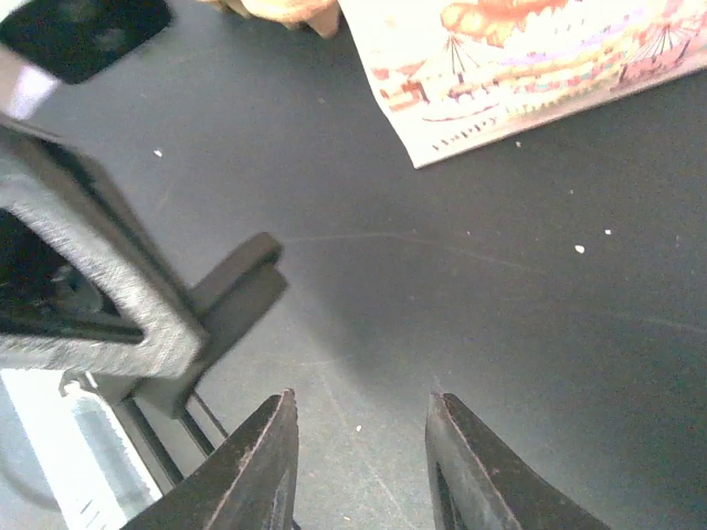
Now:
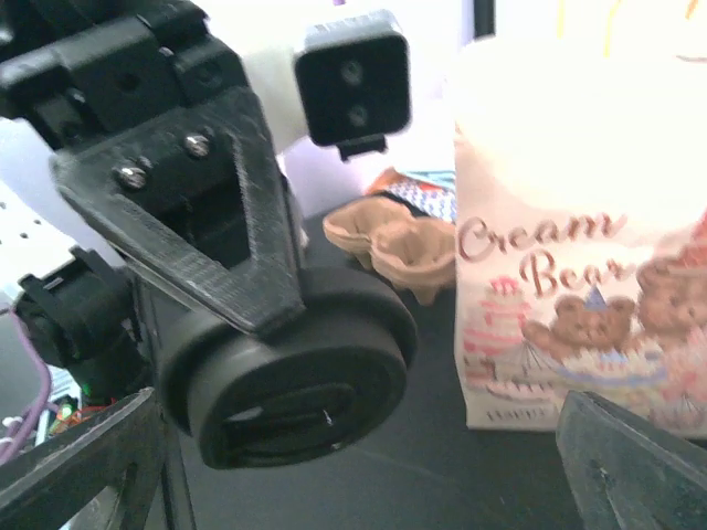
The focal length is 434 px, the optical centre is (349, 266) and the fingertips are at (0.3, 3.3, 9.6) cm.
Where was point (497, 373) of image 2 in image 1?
[428, 94]
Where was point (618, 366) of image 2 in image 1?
[579, 21]
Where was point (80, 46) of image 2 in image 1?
out of view
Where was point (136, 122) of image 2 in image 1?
out of view
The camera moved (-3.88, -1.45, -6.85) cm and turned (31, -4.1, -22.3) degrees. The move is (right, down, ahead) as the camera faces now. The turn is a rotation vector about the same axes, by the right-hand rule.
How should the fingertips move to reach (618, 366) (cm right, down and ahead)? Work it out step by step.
Same point in image 1: (579, 21)
Lens distortion: small
Without the rotation = (579, 21) rotated by (-31, 4.1, 22.3) degrees = (627, 371)
Parallax in x = 627 - 618 = 9 px, too small to triangulate
Estimated depth ~ 27.2 cm
Right of the camera ~ 17.1 cm
Down from the camera ~ 6.3 cm
Offset = (right, down, depth) - fingertips = (17.1, 6.3, 27.2) - (0.3, 3.3, 9.6) = (16.8, 3.0, 17.6) cm
Would closing now pinch that exact spot? no
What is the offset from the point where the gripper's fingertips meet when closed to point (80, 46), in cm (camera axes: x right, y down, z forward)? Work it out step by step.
Same point in image 1: out of view, so can't triangulate
Estimated depth ~ 12.3 cm
Right of the camera = (x - centre x) * depth / focal length = (80 - 349) * 12.3 / 434 = -7.6 cm
Down from the camera = (y - centre y) * depth / focal length = (46 - 266) * 12.3 / 434 = -6.2 cm
Offset = (right, down, depth) - fingertips = (-7.6, -6.2, 12.3) - (0.3, 3.3, 9.6) = (-7.9, -9.5, 2.7) cm
Would closing now pinch that exact spot? no
